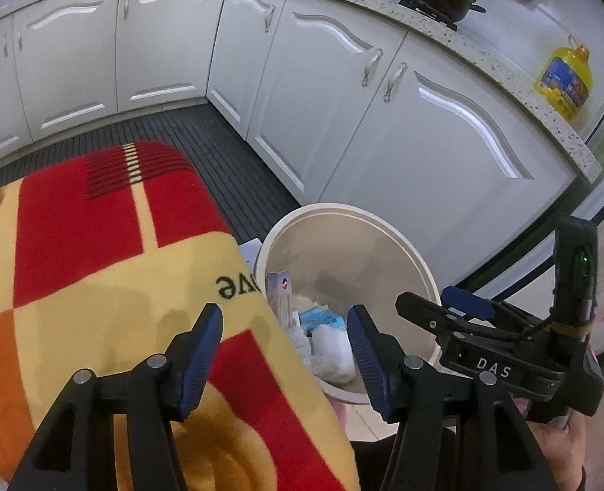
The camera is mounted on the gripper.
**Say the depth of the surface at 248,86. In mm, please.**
888 mm.

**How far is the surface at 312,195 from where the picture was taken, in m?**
The surface at 312,195 sits about 0.854 m away.

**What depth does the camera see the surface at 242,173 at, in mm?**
It's roughly 982 mm from the lens.

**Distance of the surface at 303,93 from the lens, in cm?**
Approximately 70.5 cm.

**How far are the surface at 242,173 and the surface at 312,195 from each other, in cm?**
31.2 cm or so.

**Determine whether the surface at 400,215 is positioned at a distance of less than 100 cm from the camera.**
Yes.

